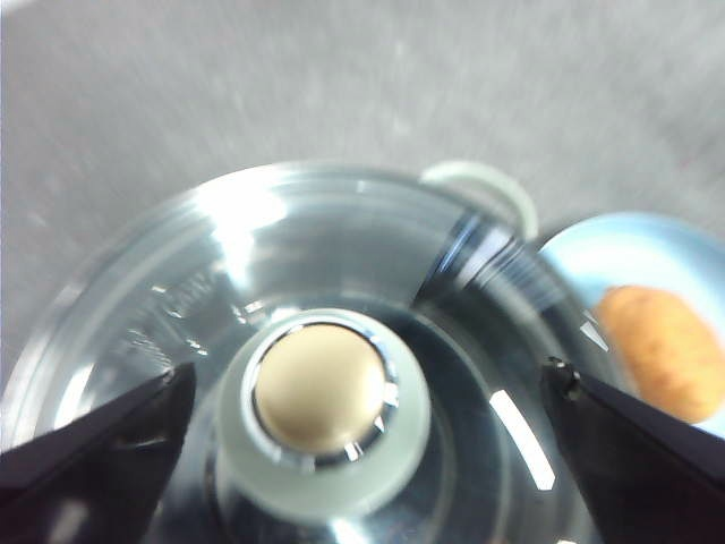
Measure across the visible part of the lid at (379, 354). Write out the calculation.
Physical size ≈ 24.5 cm
Edge pixels: (24, 352), (604, 356)
Size in pixels = sqrt((604 - 24)^2 + (356 - 352)^2) = 580 px
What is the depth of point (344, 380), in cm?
15.5
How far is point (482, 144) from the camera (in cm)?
44.5
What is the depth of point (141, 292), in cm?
23.0
